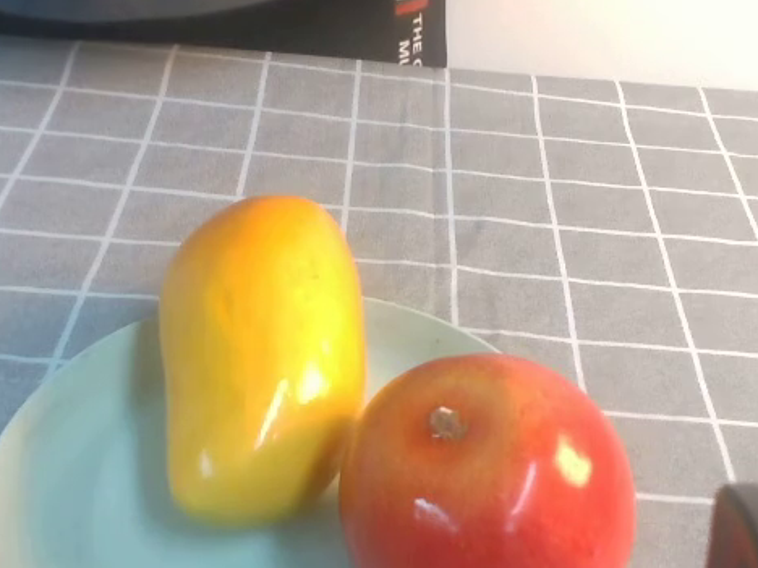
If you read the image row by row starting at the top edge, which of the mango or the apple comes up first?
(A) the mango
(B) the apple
A
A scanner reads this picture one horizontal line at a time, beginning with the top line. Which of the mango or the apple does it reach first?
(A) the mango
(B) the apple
A
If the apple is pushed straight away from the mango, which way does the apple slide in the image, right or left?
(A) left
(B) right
B
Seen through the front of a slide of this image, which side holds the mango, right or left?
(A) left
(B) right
A
